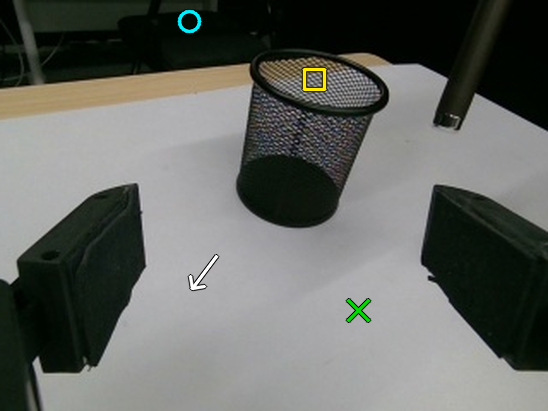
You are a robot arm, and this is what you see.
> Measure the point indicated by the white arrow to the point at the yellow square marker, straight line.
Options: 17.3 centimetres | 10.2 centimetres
17.3 centimetres
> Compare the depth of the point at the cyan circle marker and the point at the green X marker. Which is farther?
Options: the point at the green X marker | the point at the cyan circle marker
the point at the cyan circle marker
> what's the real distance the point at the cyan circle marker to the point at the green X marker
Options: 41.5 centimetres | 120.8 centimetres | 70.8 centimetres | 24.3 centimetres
120.8 centimetres
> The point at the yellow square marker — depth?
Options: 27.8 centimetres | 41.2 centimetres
27.8 centimetres
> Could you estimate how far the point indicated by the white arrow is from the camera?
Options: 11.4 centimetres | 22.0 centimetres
22.0 centimetres
